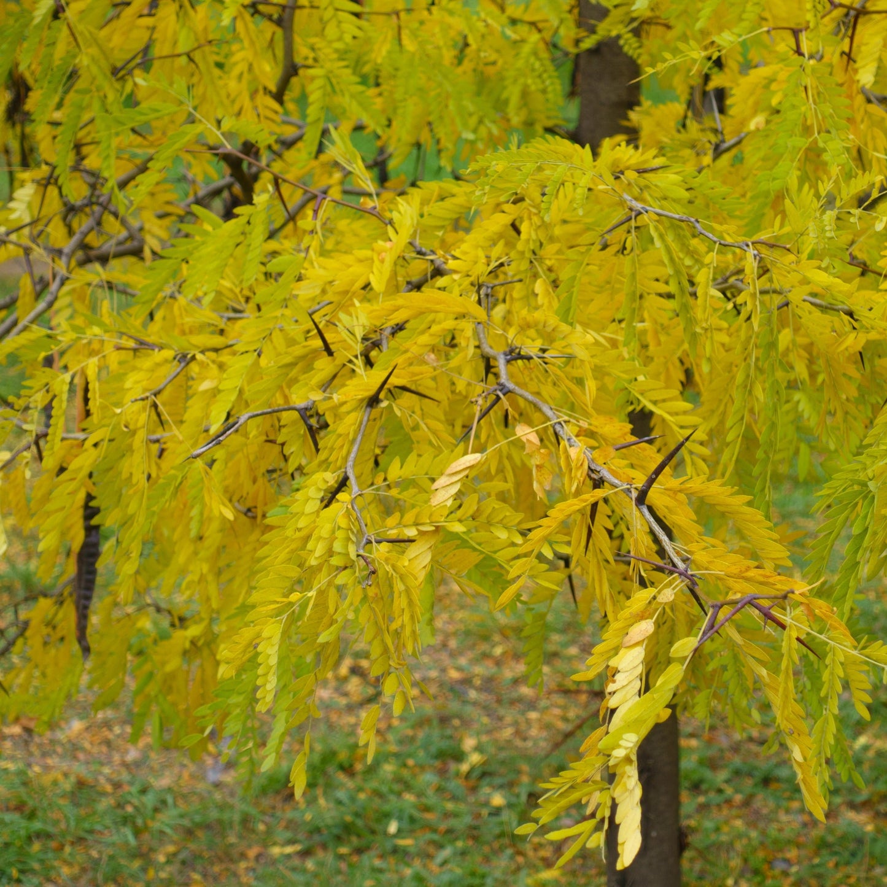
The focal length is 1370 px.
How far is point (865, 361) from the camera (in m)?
1.463
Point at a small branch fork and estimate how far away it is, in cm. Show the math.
Location: (589, 458)
Endpoints: (474, 326), (706, 610)
Apparent span = sqrt((706 - 474)^2 + (610 - 326)^2) = 367 px
Actual span ≈ 30.7 cm
Distance from the camera = focal length * actual span / apparent span = 1370 * 30.7 / 367 = 114.6 cm
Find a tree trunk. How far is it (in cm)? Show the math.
Location: (663, 739)
Endpoints: (600, 6), (657, 882)
Apparent span = sqrt((657 - 600)^2 + (882 - 6)^2) = 878 px
Actual span ≈ 160.1 cm
Distance from the camera = focal length * actual span / apparent span = 1370 * 160.1 / 878 = 249.8 cm
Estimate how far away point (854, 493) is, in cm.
127.2
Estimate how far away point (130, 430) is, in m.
1.561
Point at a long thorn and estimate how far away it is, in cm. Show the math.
Location: (659, 471)
Endpoints: (634, 502), (693, 428)
Apparent span = sqrt((693 - 634)^2 + (502 - 428)^2) = 95 px
Actual span ≈ 7.3 cm
Distance from the camera = focal length * actual span / apparent span = 1370 * 7.3 / 95 = 105.3 cm
